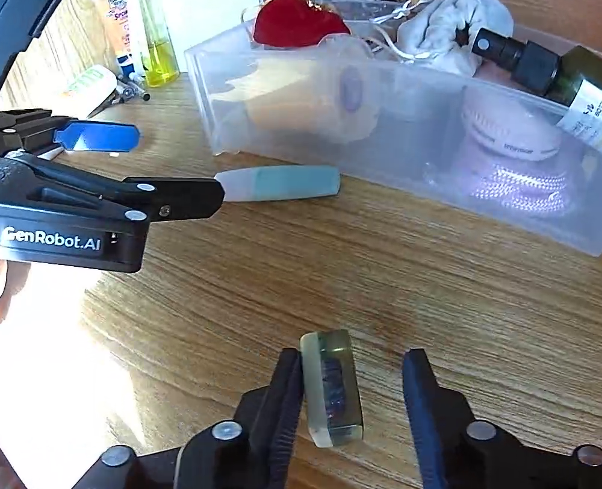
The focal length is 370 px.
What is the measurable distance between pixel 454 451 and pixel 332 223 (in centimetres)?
13.5

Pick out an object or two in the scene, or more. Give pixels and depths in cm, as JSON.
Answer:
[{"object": "small translucent block", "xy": [332, 390], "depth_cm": 10.1}, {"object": "dark spray bottle", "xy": [572, 92], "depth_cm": 10.9}]

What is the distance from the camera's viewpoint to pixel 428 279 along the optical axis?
6.14 inches

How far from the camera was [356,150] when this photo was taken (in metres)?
0.191

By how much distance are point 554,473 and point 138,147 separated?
1.056 feet

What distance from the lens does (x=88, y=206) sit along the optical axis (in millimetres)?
107

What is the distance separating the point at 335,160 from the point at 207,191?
77mm

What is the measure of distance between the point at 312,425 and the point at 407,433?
3.9cm

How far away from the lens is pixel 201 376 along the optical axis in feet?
0.455

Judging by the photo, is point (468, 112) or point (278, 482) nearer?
point (278, 482)

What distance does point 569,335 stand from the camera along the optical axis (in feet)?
0.407

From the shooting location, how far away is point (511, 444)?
62 mm

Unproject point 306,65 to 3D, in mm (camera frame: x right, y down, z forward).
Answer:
(0, -86, 166)

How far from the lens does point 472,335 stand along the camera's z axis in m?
0.134

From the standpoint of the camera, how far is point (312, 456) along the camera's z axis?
0.112m

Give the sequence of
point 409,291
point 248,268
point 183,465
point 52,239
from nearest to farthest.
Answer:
point 183,465 → point 52,239 → point 409,291 → point 248,268

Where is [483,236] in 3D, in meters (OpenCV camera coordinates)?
(0.090, -0.005, 0.169)

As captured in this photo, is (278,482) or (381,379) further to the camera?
(381,379)
